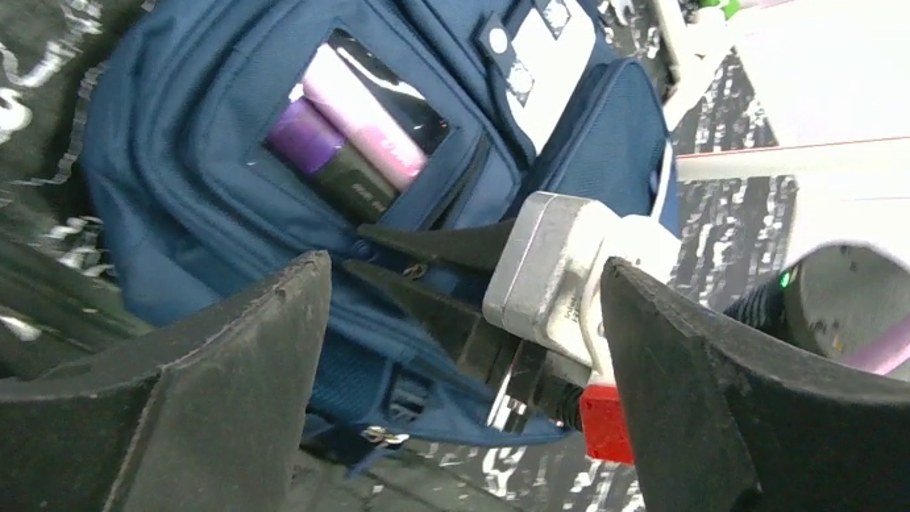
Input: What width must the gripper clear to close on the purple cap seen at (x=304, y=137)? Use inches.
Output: ~1.1 inches
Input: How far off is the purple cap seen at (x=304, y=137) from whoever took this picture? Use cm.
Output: ~25.8 centimeters
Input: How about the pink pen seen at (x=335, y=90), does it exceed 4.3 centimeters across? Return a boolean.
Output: false
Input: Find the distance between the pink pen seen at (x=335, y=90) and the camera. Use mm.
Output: ~264 millimeters
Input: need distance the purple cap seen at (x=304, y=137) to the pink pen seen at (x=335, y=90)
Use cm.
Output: ~2.6 centimeters
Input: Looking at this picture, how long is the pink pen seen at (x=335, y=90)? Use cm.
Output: ~7.6 centimeters
